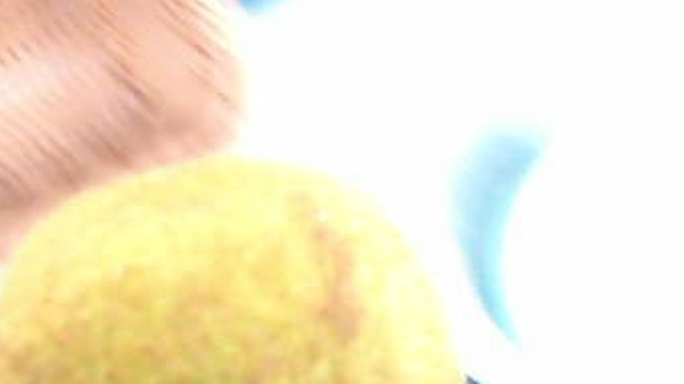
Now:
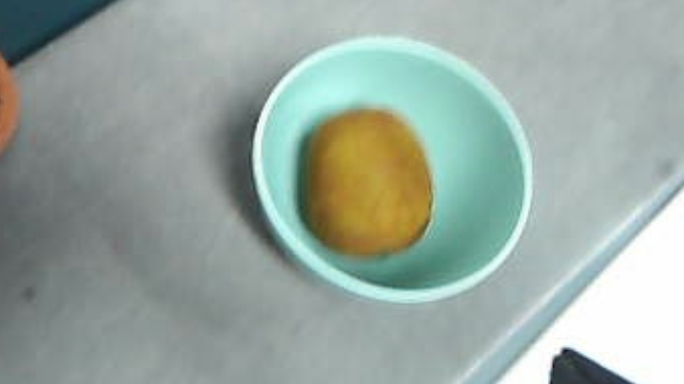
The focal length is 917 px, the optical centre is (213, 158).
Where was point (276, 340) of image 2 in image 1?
out of view
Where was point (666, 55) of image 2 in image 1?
out of view
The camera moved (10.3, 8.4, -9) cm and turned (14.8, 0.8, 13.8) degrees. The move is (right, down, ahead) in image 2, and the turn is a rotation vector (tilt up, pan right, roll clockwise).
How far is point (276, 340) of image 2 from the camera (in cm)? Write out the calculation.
In image 1: out of view, so can't triangulate
Estimated depth ≈ 41.4 cm
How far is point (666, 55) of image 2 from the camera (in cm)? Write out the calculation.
In image 1: out of view, so can't triangulate
Estimated depth ≈ 49.9 cm
